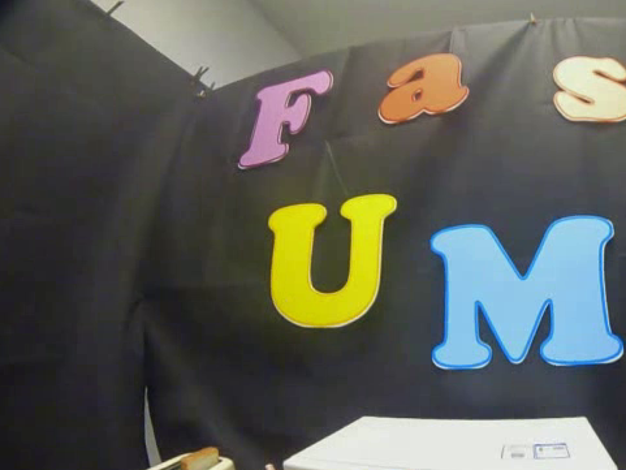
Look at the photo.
1. Could you estimate how far the spot at pixel 616,3 is from the camera?
It's 1.345 meters away.
2. Give the 3D distance separating the spot at pixel 616,3 and the spot at pixel 582,435.
About 2.047 meters apart.
3. Roughly how much farther back than the spot at pixel 582,435 is the spot at pixel 314,111?
Just about 0.716 meters.
4. What's nearer the camera in this picture, the spot at pixel 465,96 or the spot at pixel 448,292?
Pretty sure it's the spot at pixel 448,292.
